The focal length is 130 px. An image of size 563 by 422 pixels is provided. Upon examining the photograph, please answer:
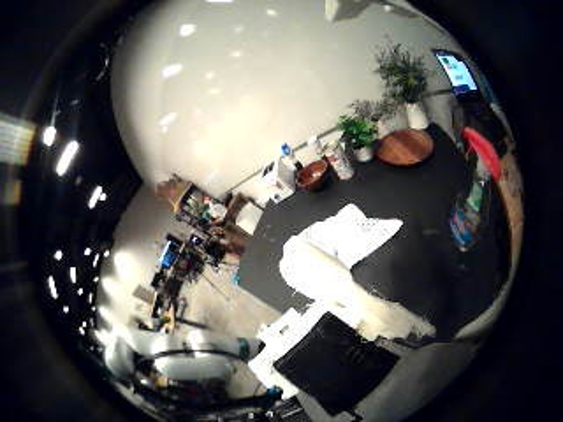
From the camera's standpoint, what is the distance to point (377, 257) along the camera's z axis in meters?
0.313

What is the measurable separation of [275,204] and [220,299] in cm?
226.4

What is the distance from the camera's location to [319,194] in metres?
0.657

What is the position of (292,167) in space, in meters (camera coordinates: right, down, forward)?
(0.109, -0.330, 1.050)

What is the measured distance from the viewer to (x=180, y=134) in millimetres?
1157

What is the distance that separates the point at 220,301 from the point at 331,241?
2551 millimetres

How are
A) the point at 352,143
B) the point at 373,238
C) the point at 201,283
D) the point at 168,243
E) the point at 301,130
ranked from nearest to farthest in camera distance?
the point at 373,238, the point at 352,143, the point at 301,130, the point at 201,283, the point at 168,243

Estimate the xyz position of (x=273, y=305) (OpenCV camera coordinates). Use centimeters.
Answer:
(-2.3, 37.7, 44.9)

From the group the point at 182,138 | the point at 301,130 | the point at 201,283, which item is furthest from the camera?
the point at 201,283

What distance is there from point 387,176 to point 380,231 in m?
0.252

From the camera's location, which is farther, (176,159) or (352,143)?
(176,159)

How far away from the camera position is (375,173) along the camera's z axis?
476 millimetres

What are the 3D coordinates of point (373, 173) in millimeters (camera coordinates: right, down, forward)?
(402, -151, 484)

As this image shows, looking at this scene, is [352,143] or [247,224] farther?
[247,224]

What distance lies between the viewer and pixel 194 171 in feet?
5.636

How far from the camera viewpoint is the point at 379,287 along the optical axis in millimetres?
262

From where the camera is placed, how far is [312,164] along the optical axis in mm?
714

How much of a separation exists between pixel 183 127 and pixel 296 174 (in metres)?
1.276

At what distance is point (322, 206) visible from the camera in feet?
1.944

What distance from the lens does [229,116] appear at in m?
0.846

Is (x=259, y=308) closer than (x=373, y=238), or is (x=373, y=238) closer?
(x=373, y=238)

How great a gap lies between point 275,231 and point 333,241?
1.301 feet

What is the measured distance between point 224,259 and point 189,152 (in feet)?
7.689
